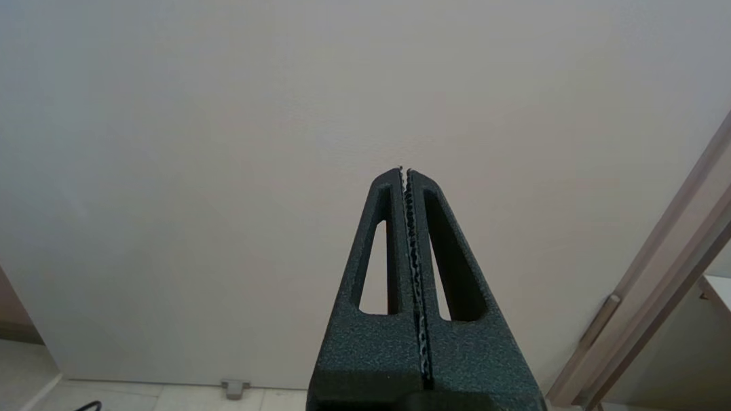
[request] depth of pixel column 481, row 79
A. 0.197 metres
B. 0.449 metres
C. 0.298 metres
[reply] B.
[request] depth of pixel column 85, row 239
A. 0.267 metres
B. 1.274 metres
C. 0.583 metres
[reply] C.
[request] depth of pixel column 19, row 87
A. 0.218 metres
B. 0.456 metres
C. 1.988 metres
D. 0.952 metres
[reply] B.
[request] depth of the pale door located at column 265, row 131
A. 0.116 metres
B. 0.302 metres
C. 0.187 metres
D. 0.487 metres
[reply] D.
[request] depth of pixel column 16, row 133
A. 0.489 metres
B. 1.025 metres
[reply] A.
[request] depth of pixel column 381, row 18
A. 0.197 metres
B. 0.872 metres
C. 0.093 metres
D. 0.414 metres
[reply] D.
